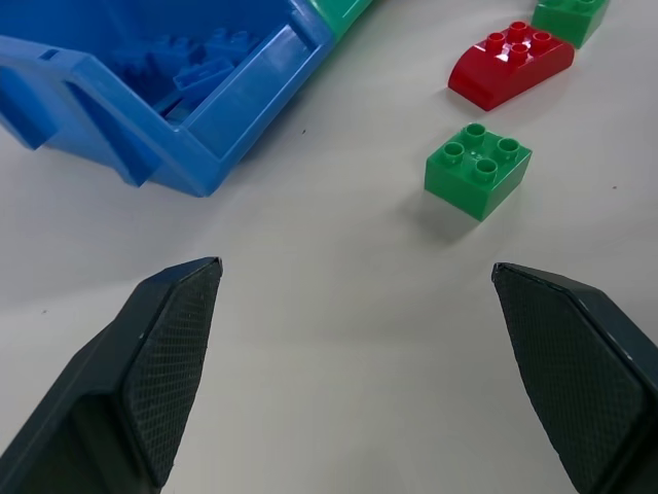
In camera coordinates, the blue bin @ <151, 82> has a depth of 27.0 cm.
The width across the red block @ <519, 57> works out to 3.6 cm.
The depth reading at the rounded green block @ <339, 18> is 22.7 cm.
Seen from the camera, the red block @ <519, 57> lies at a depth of 20.3 cm.
